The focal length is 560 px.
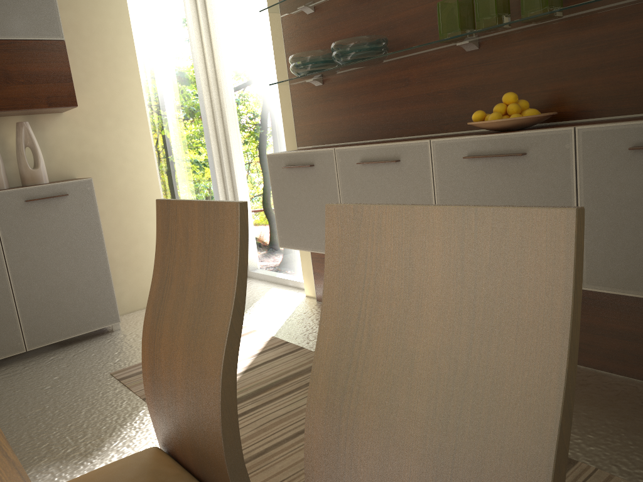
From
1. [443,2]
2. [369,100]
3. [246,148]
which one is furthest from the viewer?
[246,148]

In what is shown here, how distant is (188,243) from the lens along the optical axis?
112 centimetres

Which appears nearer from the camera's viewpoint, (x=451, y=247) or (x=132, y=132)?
(x=451, y=247)

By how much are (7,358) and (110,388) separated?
108 cm

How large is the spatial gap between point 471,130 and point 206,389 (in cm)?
197

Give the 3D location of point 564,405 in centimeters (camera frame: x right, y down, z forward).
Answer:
(23, 16, 53)

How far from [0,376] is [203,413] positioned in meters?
2.67

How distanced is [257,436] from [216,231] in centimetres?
137

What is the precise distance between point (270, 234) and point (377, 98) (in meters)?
1.70

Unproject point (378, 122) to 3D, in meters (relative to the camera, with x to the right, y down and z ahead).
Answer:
(0.31, -0.64, 3.01)

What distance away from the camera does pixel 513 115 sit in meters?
2.12

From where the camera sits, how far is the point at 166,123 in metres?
4.28

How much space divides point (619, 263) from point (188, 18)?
368 centimetres

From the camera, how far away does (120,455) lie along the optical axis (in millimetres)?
2143

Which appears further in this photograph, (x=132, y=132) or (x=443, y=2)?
(x=132, y=132)

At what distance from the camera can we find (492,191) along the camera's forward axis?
2.16 metres

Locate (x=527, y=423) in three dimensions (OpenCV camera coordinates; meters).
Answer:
(0.20, 0.18, 0.55)

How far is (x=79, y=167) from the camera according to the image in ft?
12.4

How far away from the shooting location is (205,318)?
103cm

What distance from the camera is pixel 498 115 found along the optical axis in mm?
2124

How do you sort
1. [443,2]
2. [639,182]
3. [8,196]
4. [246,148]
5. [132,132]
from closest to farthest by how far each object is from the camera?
[639,182]
[443,2]
[8,196]
[132,132]
[246,148]

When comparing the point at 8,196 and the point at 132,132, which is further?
the point at 132,132

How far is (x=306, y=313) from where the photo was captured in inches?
141
